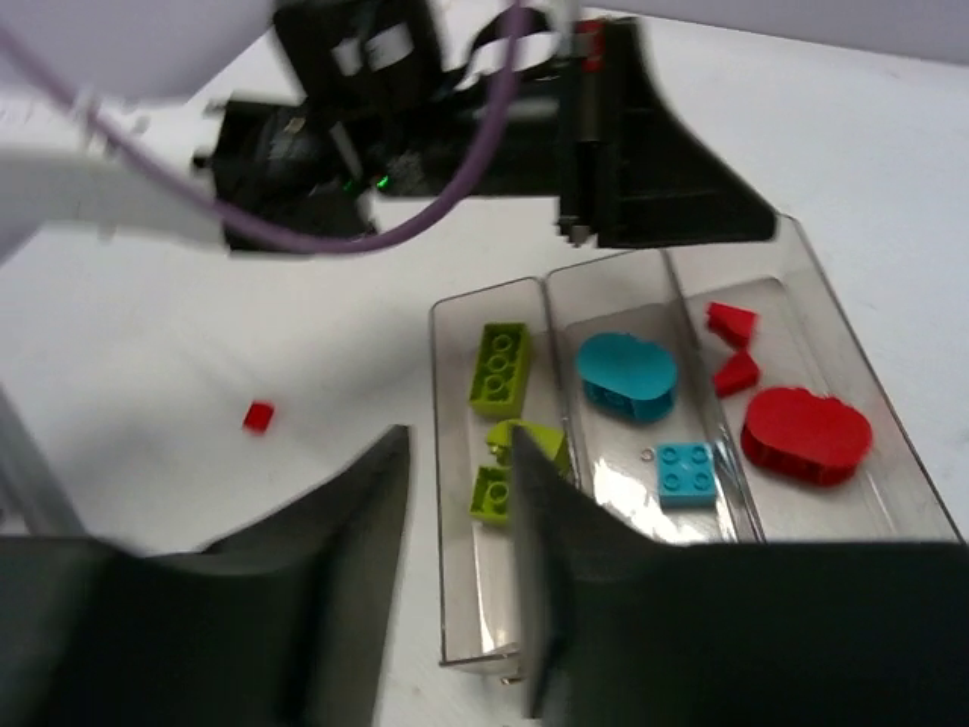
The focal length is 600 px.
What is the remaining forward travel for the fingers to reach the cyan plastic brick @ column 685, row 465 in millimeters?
92 millimeters in the pointing direction.
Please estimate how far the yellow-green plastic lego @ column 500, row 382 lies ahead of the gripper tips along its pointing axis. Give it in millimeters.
169 millimeters forward.
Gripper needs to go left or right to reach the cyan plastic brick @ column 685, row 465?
The cyan plastic brick @ column 685, row 465? right.
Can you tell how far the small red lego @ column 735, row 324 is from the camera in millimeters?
Close to 380 millimeters.
